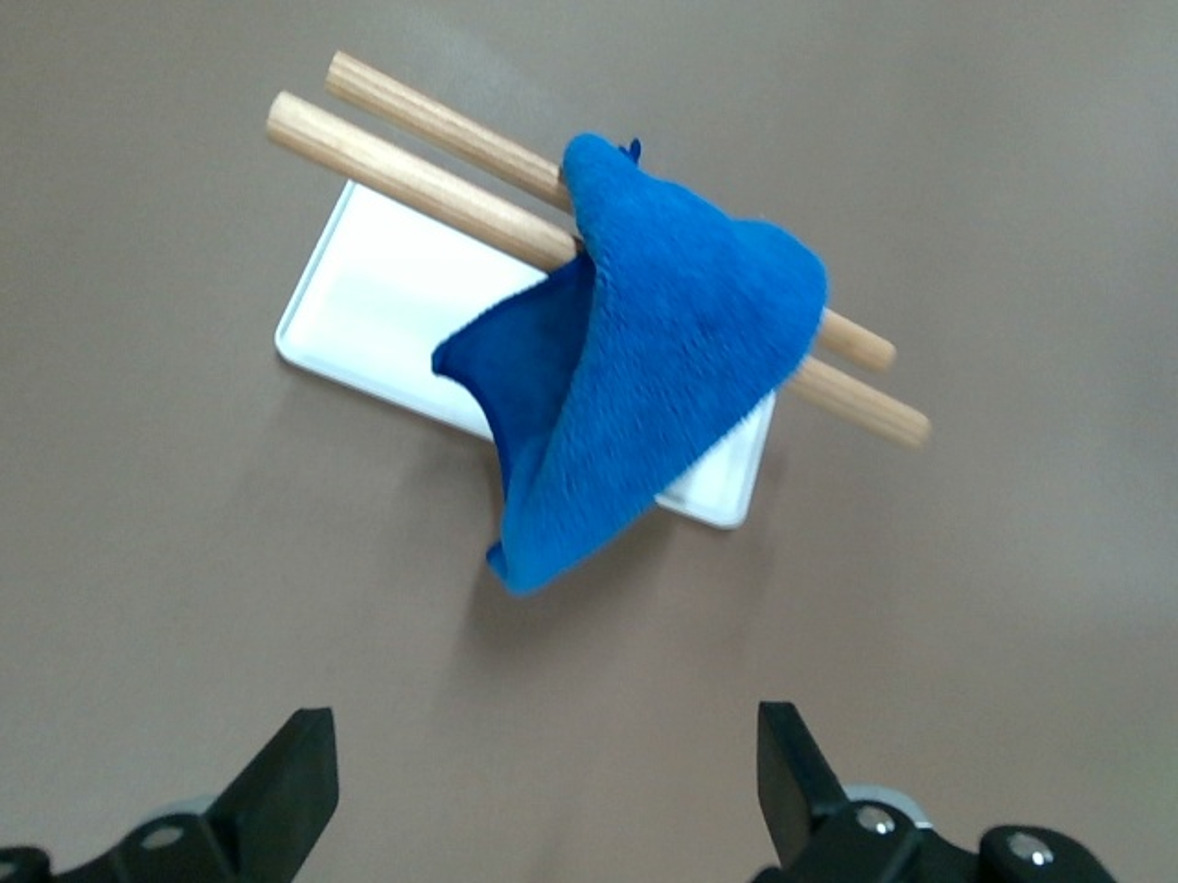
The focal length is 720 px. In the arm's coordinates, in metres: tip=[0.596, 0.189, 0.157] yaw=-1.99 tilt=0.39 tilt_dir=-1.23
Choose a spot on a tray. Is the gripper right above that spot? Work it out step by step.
Tray: at (378, 304)
Going straight down, the gripper lands at: (469, 651)
Offset right in the picture ≈ -0.045 m
Offset up in the picture ≈ 0.160 m
Picture right, in the arm's axes = (cos(yaw), sin(yaw)) = (cos(-1.99), sin(-1.99)) = (-0.407, -0.913)
Picture up, in the arm's axes = (-sin(yaw), cos(yaw)) = (0.913, -0.407)
Move = offset right · picture right + offset up · picture up = -0.045 · (-0.407, -0.913) + 0.160 · (0.913, -0.407) = (0.164, -0.024) m
Goal = tip + move = (0.596, 0.189) + (0.164, -0.024) = (0.760, 0.165) m
Length of the move = √(0.164² + (-0.024)²) = 0.166 m
Lined up (within 0.02 m)? 0.166 ≥ 0.02, so no
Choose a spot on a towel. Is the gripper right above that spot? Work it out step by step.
Towel: at (663, 350)
Going straight down, the gripper lands at: (469, 651)
Offset right in the picture ≈ 0.037 m
Offset up in the picture ≈ 0.095 m
Picture right, in the arm's axes = (cos(yaw), sin(yaw)) = (cos(-1.99), sin(-1.99)) = (-0.407, -0.913)
Picture up, in the arm's axes = (-sin(yaw), cos(yaw)) = (0.913, -0.407)
Move = offset right · picture right + offset up · picture up = 0.037 · (-0.407, -0.913) + 0.095 · (0.913, -0.407) = (0.072, -0.072) m
Goal = tip + move = (0.596, 0.189) + (0.072, -0.072) = (0.668, 0.117) m
Length of the move = √(0.072² + (-0.072)²) = 0.102 m
Lined up (within 0.02 m)? 0.102 ≥ 0.02, so no
